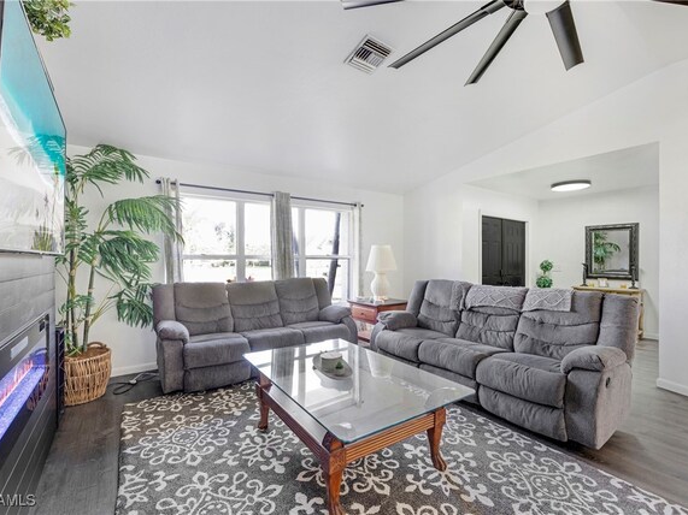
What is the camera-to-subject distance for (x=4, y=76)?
105cm

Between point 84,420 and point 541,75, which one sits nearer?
point 84,420

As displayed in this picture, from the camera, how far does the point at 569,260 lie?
19.6ft

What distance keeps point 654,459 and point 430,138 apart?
3.42 metres

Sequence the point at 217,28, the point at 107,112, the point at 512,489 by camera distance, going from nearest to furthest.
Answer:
the point at 512,489, the point at 217,28, the point at 107,112

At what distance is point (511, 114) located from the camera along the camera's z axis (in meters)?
3.75

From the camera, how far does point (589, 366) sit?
209 cm

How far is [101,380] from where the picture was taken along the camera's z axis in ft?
9.32

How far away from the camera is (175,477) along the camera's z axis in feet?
6.06

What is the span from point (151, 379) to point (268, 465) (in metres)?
2.00

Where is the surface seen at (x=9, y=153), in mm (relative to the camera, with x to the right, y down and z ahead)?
(-1115, -346, 1102)

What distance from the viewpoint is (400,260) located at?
5.86 m

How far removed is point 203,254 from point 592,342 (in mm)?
3909

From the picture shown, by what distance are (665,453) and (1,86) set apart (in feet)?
12.1

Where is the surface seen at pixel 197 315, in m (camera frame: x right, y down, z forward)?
(-1.52, 0.60, 3.45)

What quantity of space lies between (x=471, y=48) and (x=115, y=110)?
9.82ft

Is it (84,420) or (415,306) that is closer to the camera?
(84,420)

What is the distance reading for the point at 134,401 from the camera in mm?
2815

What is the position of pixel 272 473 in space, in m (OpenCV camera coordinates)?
(-0.40, 1.21, 1.88)

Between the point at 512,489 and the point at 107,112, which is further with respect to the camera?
the point at 107,112

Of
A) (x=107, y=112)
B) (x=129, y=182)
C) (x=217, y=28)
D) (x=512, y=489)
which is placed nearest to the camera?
(x=512, y=489)

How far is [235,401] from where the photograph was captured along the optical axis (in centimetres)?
281

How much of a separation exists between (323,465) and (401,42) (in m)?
2.81
